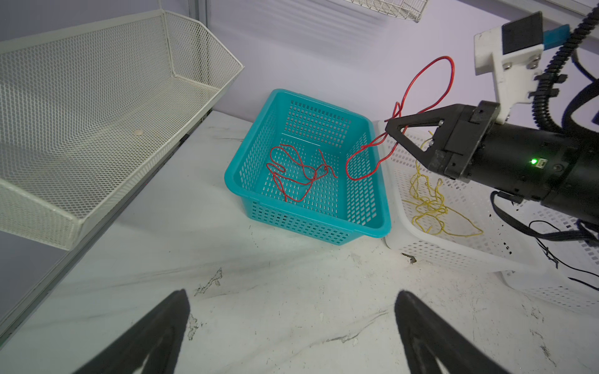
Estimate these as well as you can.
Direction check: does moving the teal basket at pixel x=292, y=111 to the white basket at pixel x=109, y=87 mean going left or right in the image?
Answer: left
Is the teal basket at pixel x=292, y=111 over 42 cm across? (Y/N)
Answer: N
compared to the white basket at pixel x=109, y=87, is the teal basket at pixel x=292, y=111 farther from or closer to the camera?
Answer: farther
